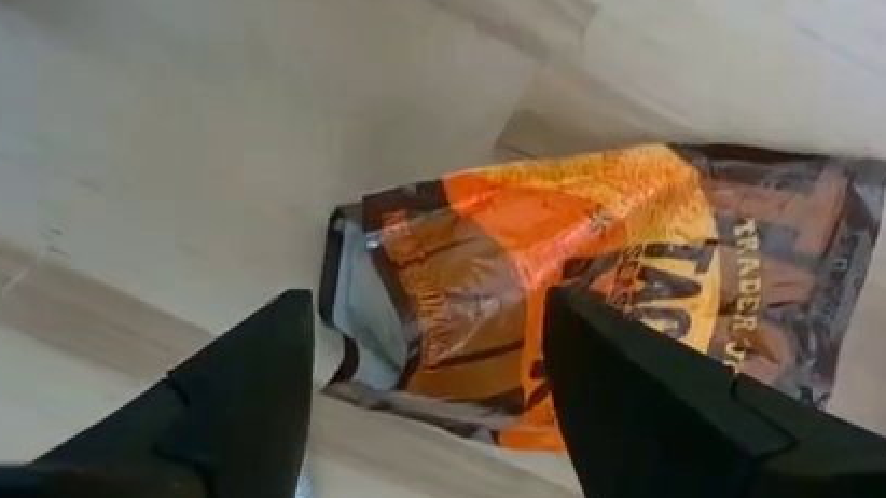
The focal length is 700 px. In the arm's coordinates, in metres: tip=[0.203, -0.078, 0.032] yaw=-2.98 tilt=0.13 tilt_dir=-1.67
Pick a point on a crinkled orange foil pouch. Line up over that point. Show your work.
Crinkled orange foil pouch: at (619, 283)
Going straight down, the gripper lands at: (440, 313)
Gap right in the image: about 0.037 m
Gap up in the image: about -0.002 m
Image right, in the arm's axes = (cos(yaw), sin(yaw)) = (cos(-2.98), sin(-2.98)) = (-0.987, -0.161)
Image up, in the arm's axes = (-sin(yaw), cos(yaw)) = (0.161, -0.987)
Move = gap right * image right + gap up * image up = 0.037 * (-0.987, -0.161) + (-0.002) * (0.161, -0.987) = (-0.037, -0.004) m
Target = tip + move = (0.203, -0.078) + (-0.037, -0.004) = (0.166, -0.082) m
Distance to move = sqrt((-0.037)^2 + (-0.004)^2) = 0.037 m
Already lined up (within 0.02 m)? 0.037 >= 0.02, so no
